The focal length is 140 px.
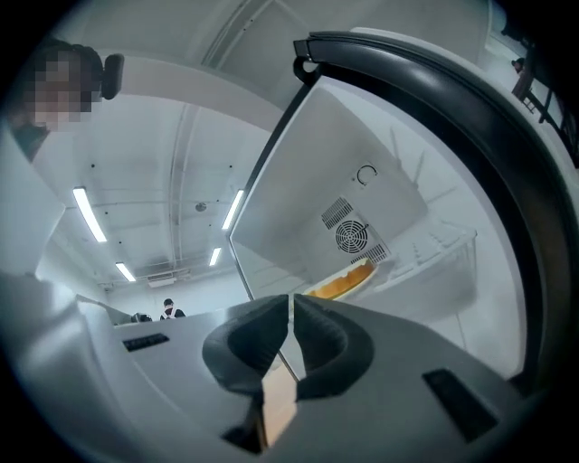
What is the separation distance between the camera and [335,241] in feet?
1.16

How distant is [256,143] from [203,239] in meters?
2.92

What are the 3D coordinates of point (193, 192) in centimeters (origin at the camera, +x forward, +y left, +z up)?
(243.3, 200.6, 78.4)

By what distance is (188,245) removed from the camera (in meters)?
3.36

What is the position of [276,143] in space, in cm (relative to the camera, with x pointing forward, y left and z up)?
(18.1, 2.0, 12.8)

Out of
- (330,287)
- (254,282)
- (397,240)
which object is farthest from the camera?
(254,282)

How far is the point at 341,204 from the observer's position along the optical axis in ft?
1.09

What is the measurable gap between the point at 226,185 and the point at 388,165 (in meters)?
3.16

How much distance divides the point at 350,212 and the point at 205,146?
104.93 inches

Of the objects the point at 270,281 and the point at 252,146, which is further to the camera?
the point at 252,146

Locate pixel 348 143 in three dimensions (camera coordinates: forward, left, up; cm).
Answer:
(22.4, -11.2, 16.6)

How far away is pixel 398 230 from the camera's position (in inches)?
9.57

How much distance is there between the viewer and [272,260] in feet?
1.20

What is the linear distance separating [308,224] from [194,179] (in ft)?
9.30

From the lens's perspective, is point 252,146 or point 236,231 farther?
point 252,146

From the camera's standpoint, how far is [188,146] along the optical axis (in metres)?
1.65

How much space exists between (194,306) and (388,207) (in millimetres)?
5252

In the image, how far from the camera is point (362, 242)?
29.8 centimetres

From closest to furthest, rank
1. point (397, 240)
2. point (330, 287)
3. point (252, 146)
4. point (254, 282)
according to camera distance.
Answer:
point (330, 287) → point (397, 240) → point (254, 282) → point (252, 146)

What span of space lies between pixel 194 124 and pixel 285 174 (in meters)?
2.34

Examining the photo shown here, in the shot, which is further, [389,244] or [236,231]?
[236,231]

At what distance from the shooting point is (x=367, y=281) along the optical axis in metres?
0.16

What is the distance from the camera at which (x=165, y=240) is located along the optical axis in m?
2.72
